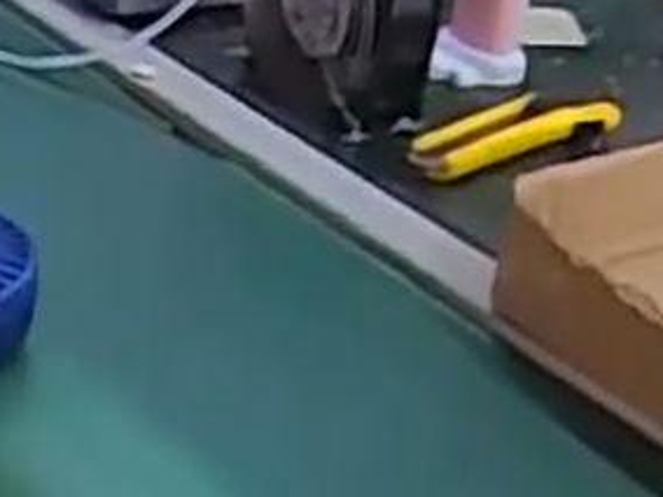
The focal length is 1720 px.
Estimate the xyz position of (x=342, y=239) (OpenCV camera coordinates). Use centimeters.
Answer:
(0.5, -0.5, 84.8)

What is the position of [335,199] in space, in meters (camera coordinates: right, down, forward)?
(0.002, -0.025, 0.891)

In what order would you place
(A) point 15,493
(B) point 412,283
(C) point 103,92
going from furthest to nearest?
(C) point 103,92, (B) point 412,283, (A) point 15,493

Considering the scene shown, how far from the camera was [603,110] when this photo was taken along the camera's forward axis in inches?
38.75

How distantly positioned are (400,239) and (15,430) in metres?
0.262

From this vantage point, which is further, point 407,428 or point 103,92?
point 103,92

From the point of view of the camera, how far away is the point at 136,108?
94.3 cm

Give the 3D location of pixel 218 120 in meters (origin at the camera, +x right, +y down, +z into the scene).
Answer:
(-0.063, -0.071, 0.952)

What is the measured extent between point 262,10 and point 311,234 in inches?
6.88

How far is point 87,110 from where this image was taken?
0.952m

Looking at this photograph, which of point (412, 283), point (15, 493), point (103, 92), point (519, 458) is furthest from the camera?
point (103, 92)

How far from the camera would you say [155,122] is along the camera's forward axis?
0.934 metres

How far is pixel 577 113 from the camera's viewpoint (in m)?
0.983

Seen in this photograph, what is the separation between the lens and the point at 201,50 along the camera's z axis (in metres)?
1.028

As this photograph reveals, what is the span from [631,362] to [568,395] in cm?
4.2

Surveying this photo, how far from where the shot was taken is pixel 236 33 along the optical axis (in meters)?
1.032

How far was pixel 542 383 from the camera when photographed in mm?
762

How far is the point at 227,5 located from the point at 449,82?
14.3 cm

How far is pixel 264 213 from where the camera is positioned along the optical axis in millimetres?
888

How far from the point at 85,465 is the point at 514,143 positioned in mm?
404

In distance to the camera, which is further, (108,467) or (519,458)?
(519,458)

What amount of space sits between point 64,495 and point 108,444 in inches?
1.26

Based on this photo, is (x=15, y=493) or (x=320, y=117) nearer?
(x=15, y=493)
